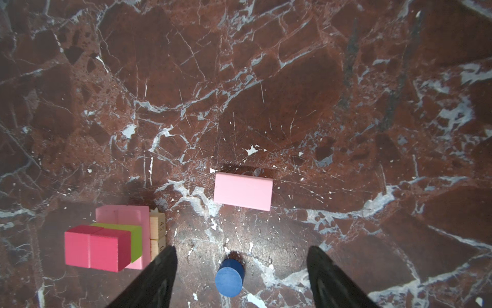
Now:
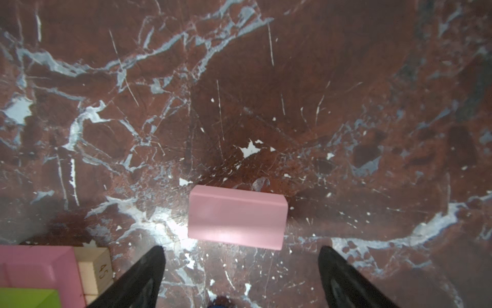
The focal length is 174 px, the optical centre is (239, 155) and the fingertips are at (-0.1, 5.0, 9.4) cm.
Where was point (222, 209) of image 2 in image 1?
[235, 187]
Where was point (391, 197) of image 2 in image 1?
[344, 181]
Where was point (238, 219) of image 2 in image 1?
[243, 190]
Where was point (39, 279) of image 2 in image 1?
[133, 219]
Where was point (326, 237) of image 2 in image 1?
[302, 209]
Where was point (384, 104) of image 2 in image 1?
[331, 122]
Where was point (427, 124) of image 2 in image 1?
[360, 133]
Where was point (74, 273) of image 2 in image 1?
[148, 221]
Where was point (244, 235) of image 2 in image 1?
[247, 202]
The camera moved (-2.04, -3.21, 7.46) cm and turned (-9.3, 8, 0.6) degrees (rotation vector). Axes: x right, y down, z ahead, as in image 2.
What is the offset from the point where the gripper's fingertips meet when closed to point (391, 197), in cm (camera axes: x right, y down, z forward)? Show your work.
Same point in image 1: (344, 181)
Lens distortion: small
Without the rotation = (344, 181) rotated by (9.3, -8, -0.6) degrees = (312, 151)
Shift in x = 312 - 391 = -79 px
Pixels from centre = 312 - 239 = 73 px
Depth = (focal length * move right - pixels from centre * move ahead) / shift = (174 * (-2.04) - 73 * 7.46) / (-79) = (-354.96 - 544.58) / (-79) = -899.54 / (-79) = 11.4 cm
Right of the camera ~ 10.0 cm
Down from the camera ~ 2.6 cm
From the fingertips = (right, down, depth) - fingertips = (10.0, 2.6, 11.4) - (-0.1, 5.0, 9.4) = (10.1, -2.4, 2.0) cm
Is that point where the fingertips would close? no
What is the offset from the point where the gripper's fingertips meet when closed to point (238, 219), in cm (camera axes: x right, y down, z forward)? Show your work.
Same point in image 1: (243, 190)
Lens distortion: small
Without the rotation = (243, 190) rotated by (9.3, -8, -0.6) degrees = (219, 161)
Shift in y = 161 - 219 = -58 px
Pixels from centre = 161 - 155 = 6 px
Depth = (focal length * move down - pixels from centre * move ahead) / shift = (174 * (-3.21) - 6 * 7.46) / (-58) = (-558.54 - 44.76) / (-58) = -603.3 / (-58) = 10.4 cm
Right of the camera ~ -0.1 cm
Down from the camera ~ 3.6 cm
From the fingertips = (right, down, depth) - fingertips = (-0.1, 3.6, 10.4) - (-0.1, 5.0, 9.4) = (0.0, -1.4, 1.0) cm
Is that point where the fingertips would close? no
